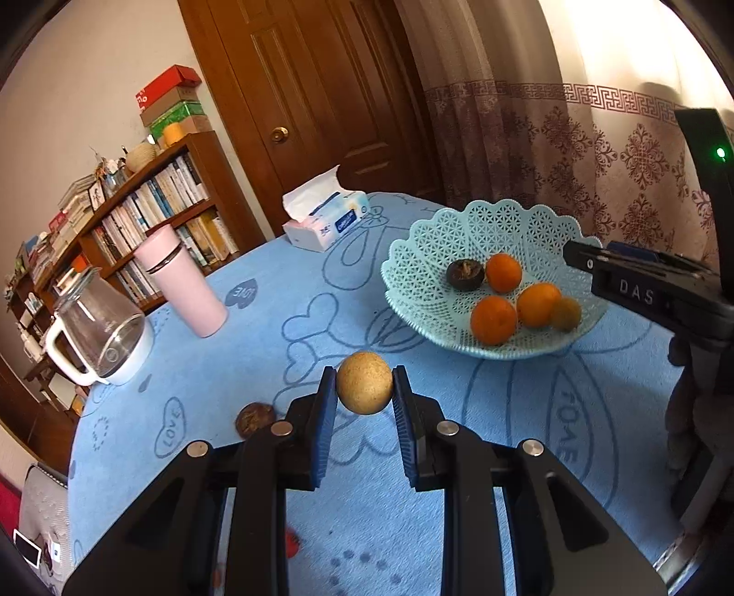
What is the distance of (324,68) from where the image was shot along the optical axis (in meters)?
0.82

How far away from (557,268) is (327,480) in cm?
28.7

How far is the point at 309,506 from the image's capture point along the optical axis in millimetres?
163

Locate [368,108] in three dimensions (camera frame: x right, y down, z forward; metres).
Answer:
(0.015, -0.777, 0.941)

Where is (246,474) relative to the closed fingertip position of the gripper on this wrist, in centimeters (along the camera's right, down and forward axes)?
(-2.8, 0.7, -7.6)

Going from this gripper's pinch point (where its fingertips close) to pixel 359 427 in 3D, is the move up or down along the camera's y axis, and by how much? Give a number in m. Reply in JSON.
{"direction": "down", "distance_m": 0.063}

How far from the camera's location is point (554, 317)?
17.9 cm

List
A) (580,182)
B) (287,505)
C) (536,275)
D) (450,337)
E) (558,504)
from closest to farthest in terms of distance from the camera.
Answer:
(558,504) < (287,505) < (450,337) < (536,275) < (580,182)

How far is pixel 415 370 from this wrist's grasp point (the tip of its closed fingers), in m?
0.11

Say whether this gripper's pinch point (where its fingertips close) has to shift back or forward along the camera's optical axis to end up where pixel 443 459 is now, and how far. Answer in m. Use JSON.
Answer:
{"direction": "back", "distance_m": 0.062}

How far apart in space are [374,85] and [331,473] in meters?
1.22

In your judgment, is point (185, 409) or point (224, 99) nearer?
point (185, 409)

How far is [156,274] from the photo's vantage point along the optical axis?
0.29 meters

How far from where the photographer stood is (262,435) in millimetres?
72

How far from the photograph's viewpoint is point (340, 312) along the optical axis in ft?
1.03

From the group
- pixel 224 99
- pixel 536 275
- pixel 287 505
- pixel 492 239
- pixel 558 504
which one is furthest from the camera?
pixel 224 99

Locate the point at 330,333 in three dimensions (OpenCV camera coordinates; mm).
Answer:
(-35, 33, 292)

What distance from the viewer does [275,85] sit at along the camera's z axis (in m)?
0.83

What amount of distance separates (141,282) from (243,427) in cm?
132.3

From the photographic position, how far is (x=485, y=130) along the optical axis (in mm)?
648

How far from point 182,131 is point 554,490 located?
1.17 meters

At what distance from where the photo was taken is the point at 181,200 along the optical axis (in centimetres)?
89.6

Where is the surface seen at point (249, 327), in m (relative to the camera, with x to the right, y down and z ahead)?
(-0.148, 0.033, 0.342)

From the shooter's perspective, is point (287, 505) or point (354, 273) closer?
point (287, 505)

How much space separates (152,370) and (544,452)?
47.0 cm

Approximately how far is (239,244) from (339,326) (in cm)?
89.5

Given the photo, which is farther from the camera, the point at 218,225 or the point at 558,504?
the point at 218,225
